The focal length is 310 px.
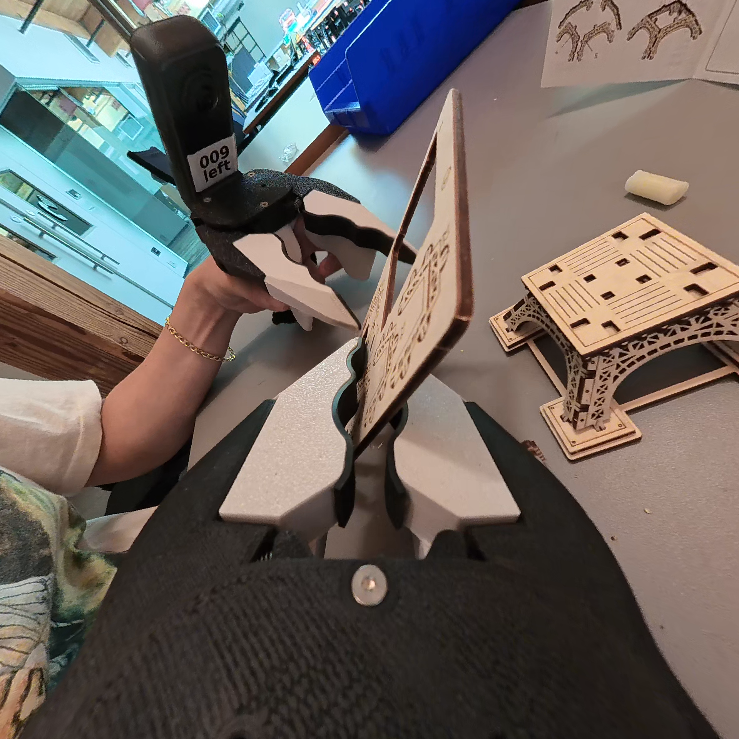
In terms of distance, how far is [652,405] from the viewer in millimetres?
116

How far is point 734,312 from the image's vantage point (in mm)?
95

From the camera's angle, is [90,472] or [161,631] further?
[90,472]

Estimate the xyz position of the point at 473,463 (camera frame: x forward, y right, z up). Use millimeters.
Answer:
(75, 25, -23)

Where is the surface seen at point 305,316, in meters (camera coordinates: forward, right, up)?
(0.216, -0.045, 0.037)

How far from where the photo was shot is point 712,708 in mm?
79

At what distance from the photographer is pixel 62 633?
0.22 m

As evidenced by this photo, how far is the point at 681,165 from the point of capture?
0.516 feet

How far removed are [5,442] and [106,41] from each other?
725.9 centimetres

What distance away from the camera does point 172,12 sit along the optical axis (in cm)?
415.2

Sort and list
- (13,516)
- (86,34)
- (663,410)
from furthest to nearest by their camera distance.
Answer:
1. (86,34)
2. (13,516)
3. (663,410)

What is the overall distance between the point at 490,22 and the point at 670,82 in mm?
341

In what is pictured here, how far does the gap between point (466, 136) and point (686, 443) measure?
32.3 cm

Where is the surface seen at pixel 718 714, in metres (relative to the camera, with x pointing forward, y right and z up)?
(0.078, 0.087, -0.086)

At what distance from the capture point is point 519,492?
69 mm

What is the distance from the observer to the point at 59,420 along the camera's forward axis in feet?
0.95

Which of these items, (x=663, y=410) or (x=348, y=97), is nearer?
(x=663, y=410)

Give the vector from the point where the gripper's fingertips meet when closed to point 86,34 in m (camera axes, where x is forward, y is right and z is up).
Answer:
(4.224, -3.996, 4.720)

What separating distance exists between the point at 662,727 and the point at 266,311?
15.56 inches

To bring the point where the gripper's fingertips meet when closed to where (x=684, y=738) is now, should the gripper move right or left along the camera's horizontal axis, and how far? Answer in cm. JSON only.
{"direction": "right", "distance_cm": 4.0}

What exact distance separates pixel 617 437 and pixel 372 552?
0.12 m

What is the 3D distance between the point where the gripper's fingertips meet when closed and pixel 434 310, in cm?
9.1

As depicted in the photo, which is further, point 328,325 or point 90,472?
point 90,472

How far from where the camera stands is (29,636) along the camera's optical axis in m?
0.20

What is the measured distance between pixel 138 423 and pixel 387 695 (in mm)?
360

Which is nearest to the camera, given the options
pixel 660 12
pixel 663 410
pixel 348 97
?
pixel 663 410

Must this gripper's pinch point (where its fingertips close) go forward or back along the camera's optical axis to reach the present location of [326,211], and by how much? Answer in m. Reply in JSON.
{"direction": "forward", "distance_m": 0.064}
